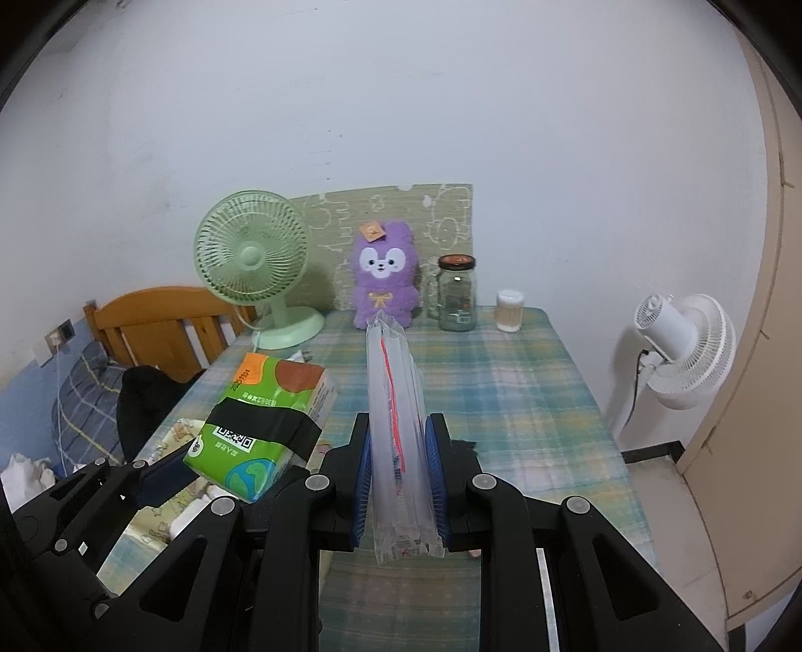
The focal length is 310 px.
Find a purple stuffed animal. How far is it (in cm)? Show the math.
Location: (385, 263)
Edge pixels: (355, 276), (414, 273)
Size in the image = sqrt((414 - 355)^2 + (276 - 273)^2) = 59 px
Actual size ≈ 12.0 cm
Distance from the camera = focal length * actual size / size in the image = 310 * 12.0 / 59 = 63.1 cm
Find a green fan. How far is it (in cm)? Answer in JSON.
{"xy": [251, 240], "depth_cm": 46.2}
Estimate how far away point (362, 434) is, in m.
0.104
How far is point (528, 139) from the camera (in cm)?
49.2
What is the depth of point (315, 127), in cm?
51.9
